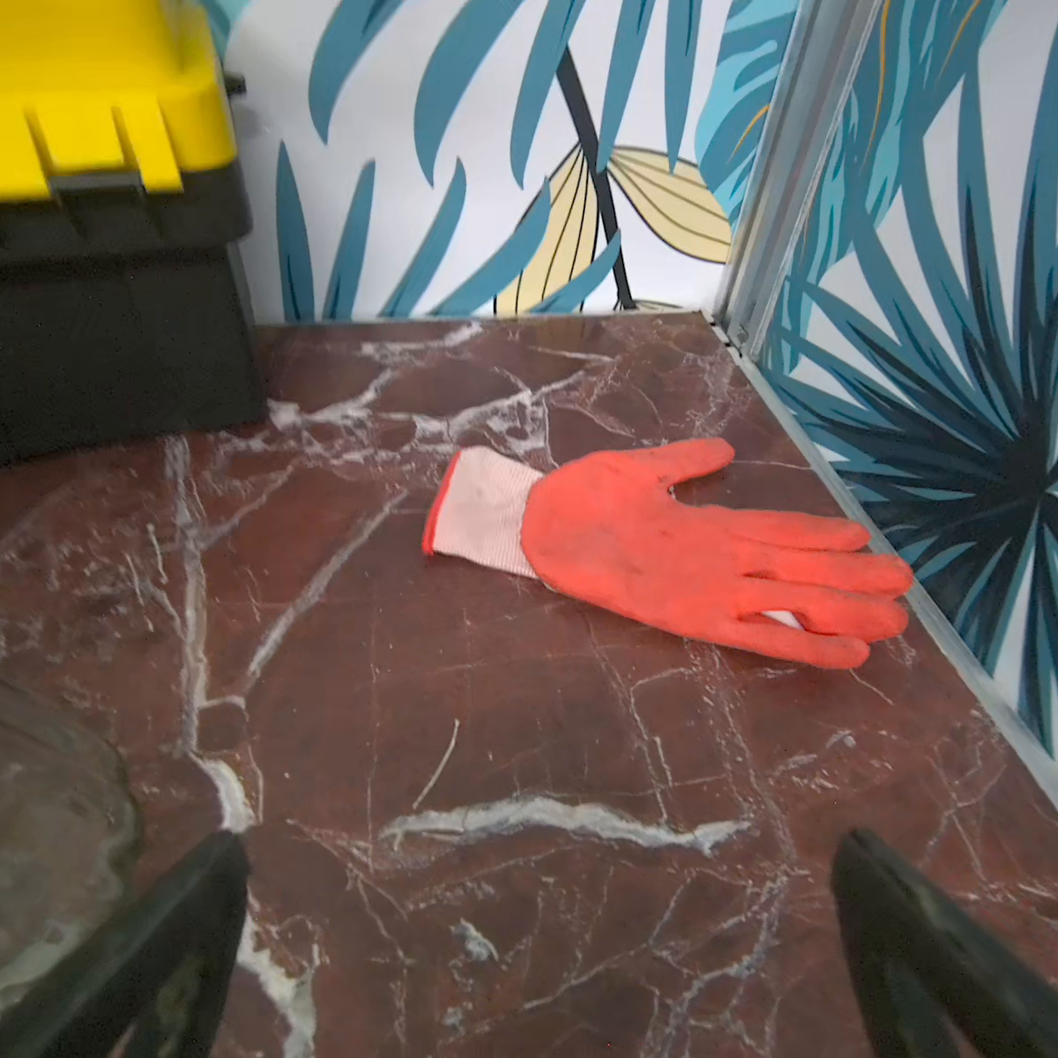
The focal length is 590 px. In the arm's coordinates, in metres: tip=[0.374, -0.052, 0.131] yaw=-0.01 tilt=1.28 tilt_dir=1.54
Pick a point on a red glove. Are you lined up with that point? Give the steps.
Red glove: pixel (676, 549)
Spot straight below the gripper: (510, 1015)
Error right in the picture ≈ 0.073 m
Error up in the picture ≈ 0.168 m
Picture right, in the arm's axes = (cos(yaw), sin(yaw)) = (cos(-0.01), sin(-0.01)) = (1.000, -0.010)
Picture up, in the arm's axes = (-sin(yaw), cos(yaw)) = (0.010, 1.000)
Move = error right × picture right + error up × picture up = 0.073 × (1.000, -0.010) + 0.168 × (0.010, 1.000) = (0.075, 0.167) m
New position = tip + move = (0.374, -0.052) + (0.075, 0.167) = (0.449, 0.115) m
Distance to move = √(0.075² + 0.167²) = 0.183 m
Lined up (within 0.02 m)? 0.183 ≥ 0.02, so no
